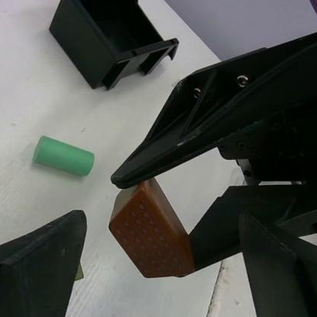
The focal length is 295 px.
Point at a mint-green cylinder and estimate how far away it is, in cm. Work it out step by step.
Position in the image: (64, 157)
Edge pixels: (36, 148), (93, 165)
Apparent size = sqrt((93 - 36)^2 + (165 - 148)^2) = 59 px
True size: about 6.3 cm
Depth = focal length * true size / apparent size = 295 * 6.3 / 59 = 31.5 cm
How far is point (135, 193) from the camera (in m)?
0.138
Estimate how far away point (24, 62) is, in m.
0.364
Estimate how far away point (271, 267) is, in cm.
10.3
